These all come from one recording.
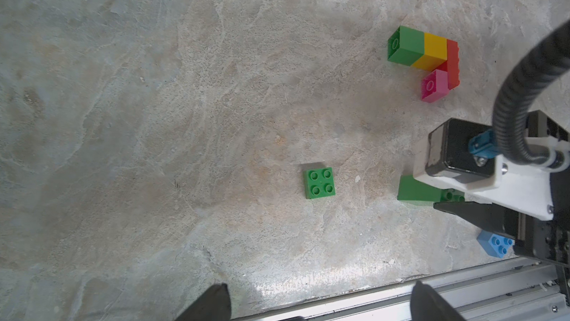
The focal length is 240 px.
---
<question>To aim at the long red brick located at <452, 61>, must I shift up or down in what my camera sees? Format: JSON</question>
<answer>{"answer": "up"}</answer>
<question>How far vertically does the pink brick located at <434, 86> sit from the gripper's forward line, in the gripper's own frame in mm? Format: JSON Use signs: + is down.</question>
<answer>{"down_mm": -23}</answer>
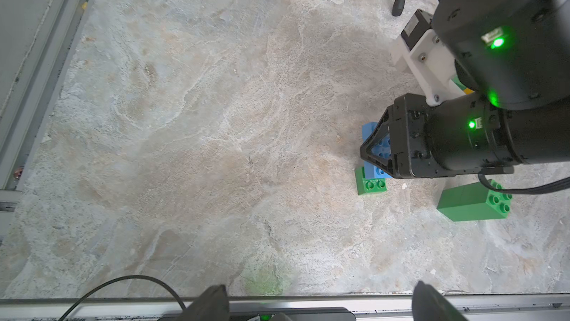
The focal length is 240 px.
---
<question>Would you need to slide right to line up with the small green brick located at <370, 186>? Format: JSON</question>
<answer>{"answer": true}</answer>
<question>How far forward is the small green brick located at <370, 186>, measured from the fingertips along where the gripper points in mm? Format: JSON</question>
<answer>{"answer_mm": 186}</answer>
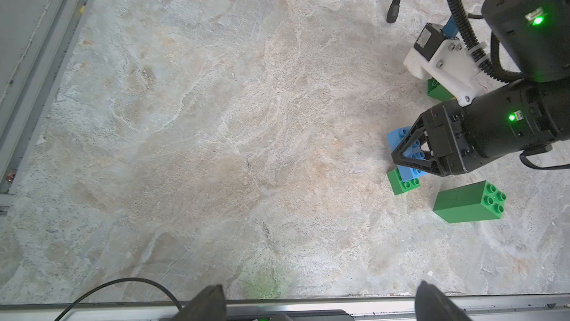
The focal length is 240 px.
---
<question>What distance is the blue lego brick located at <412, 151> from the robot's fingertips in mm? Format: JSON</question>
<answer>{"answer_mm": 241}</answer>
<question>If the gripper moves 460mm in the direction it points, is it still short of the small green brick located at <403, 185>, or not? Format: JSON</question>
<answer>{"answer": false}</answer>
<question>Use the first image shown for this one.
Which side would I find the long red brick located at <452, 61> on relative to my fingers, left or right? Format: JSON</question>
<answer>{"answer": "right"}</answer>
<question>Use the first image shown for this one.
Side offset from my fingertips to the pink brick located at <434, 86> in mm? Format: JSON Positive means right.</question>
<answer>{"right_mm": 159}</answer>
